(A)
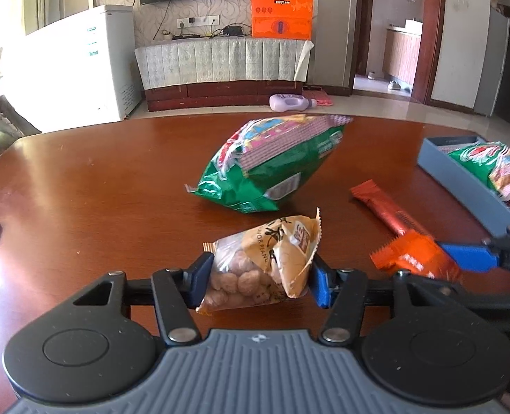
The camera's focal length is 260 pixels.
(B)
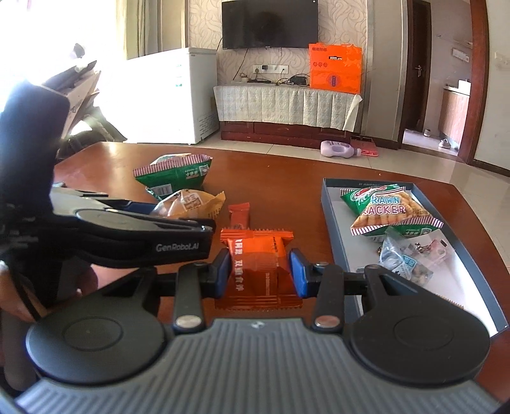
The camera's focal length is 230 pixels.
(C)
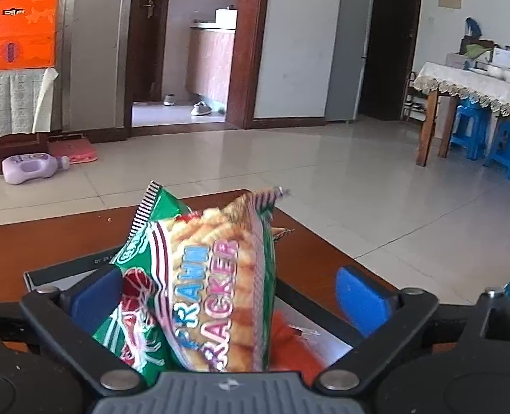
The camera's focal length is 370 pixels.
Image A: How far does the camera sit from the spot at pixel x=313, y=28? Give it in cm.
175.0
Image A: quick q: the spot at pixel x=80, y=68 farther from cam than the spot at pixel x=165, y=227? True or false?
True
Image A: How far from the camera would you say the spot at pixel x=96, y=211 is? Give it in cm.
25.2
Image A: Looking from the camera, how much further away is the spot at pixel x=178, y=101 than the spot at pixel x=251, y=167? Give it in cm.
160.5
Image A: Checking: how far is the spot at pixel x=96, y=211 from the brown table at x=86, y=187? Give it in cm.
6.3
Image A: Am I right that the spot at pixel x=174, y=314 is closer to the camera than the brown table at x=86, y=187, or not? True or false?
True
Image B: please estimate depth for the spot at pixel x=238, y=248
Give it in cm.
12.3
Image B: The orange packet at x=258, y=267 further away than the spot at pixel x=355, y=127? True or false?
False
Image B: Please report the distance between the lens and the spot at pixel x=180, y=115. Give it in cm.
189.7
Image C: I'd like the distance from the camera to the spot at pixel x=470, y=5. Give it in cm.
326.9
